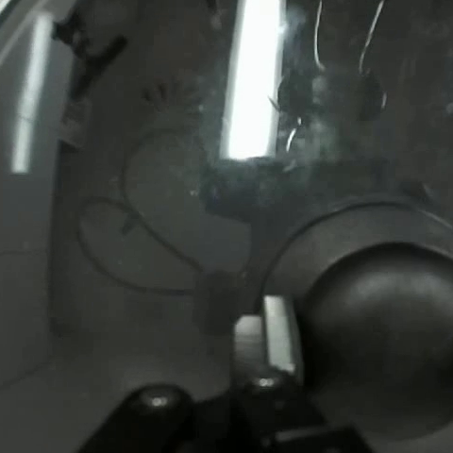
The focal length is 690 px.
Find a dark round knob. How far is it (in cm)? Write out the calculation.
Position in the image: (396, 321)
Endpoints: (374, 434), (410, 249)
Size in pixels = sqrt((410 - 374)**2 + (434 - 249)**2) = 188 px
True size ~ 4.2 cm
Distance = focal length * true size / size in pixels = 690 * 4.2 / 188 = 15.4 cm
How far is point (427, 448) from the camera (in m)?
0.207
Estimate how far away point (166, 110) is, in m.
0.186
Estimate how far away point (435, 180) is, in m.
0.191
